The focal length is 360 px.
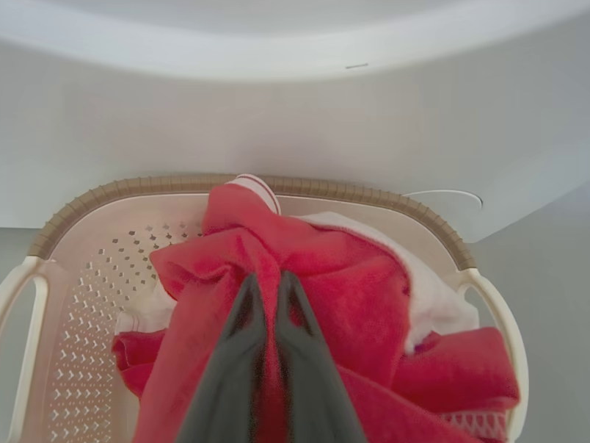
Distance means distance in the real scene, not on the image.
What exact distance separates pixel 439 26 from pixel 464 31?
14mm

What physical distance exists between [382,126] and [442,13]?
3.17 inches

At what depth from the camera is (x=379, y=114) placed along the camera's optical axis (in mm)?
236

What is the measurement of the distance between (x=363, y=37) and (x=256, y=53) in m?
0.054

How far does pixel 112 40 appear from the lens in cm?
18.0

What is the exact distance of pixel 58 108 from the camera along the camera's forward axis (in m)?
0.202

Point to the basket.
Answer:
[14, 320]

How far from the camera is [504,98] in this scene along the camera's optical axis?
23.2 cm

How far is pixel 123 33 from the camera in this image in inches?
7.09

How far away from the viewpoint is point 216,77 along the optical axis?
195mm

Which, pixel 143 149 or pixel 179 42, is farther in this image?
pixel 143 149

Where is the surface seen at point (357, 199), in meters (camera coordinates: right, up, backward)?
(0.048, 0.016, -0.278)

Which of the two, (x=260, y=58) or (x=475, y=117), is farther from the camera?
(x=475, y=117)

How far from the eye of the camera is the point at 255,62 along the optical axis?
0.192 meters

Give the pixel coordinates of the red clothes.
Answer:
(344, 282)

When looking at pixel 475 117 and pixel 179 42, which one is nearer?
pixel 179 42

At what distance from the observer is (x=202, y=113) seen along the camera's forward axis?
0.219 meters

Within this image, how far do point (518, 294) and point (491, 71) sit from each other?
0.350 metres

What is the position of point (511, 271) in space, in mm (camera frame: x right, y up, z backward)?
(280, -66, -472)
